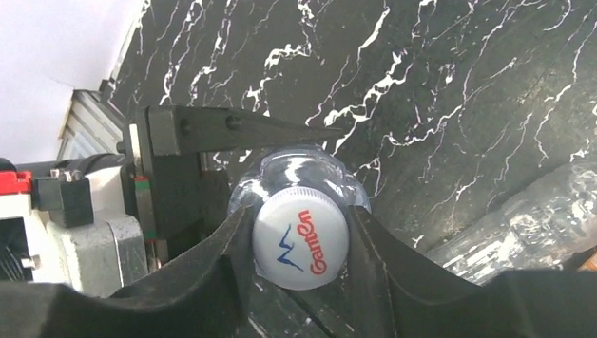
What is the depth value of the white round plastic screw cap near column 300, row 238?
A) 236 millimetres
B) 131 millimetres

B

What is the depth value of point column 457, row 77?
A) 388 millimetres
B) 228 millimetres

A

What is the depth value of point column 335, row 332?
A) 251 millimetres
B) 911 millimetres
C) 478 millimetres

C

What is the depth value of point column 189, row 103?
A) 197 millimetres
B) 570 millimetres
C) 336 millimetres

B

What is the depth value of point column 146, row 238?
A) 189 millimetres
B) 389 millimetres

A

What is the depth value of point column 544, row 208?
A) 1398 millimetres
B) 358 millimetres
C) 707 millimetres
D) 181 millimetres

B

